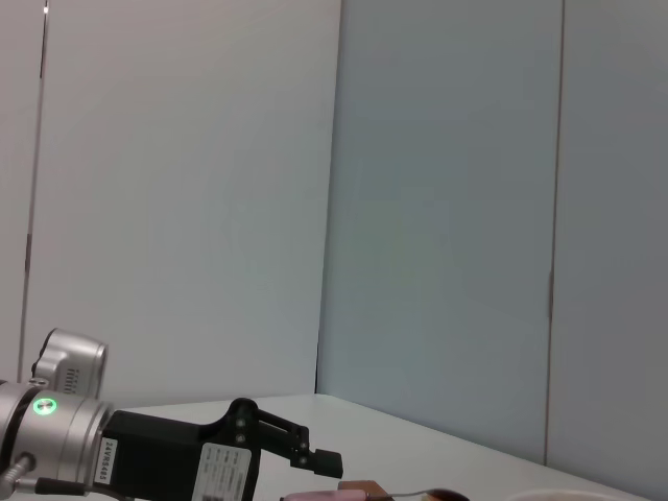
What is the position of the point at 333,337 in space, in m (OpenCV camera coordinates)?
(-0.011, 0.129, 0.946)

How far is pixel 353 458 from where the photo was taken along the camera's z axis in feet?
2.035

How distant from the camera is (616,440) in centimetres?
60.2

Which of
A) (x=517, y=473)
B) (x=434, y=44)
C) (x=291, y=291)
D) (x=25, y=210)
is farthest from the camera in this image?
(x=291, y=291)

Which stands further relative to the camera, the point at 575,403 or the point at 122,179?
the point at 122,179

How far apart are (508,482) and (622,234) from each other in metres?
0.259

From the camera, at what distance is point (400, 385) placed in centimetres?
82.9

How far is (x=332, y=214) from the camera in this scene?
38.22 inches

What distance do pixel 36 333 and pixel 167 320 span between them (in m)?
0.155

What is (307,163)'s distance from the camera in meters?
0.953

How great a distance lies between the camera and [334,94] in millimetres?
983

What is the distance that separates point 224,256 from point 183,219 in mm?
77

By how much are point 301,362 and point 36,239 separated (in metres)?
0.401

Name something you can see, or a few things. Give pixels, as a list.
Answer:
- pink handle (314,495)

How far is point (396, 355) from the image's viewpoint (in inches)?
33.11

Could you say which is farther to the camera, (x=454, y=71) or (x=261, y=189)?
(x=261, y=189)

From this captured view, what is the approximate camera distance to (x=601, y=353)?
62.1cm

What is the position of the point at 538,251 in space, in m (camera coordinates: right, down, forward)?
(0.213, -0.001, 0.686)
